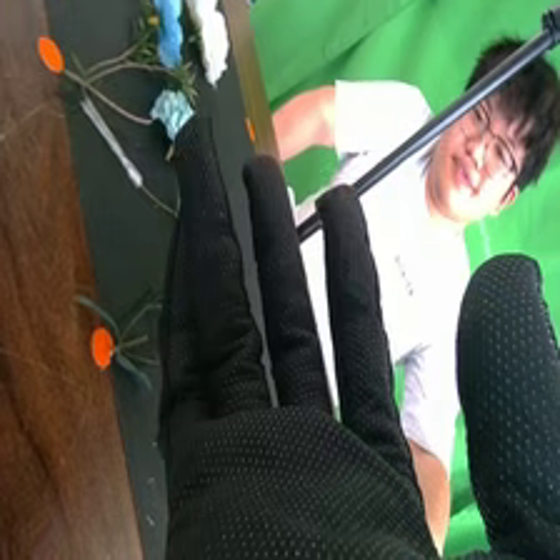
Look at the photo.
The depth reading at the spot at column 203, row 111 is 31.6 centimeters.
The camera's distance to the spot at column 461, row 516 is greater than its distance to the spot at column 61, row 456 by 123.0 centimeters.
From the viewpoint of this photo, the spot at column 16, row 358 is 12.4 centimeters away.
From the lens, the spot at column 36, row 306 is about 13.5 centimeters away.
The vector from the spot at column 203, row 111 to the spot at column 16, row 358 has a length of 23.1 centimeters.
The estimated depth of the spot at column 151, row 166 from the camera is 22.3 centimeters.
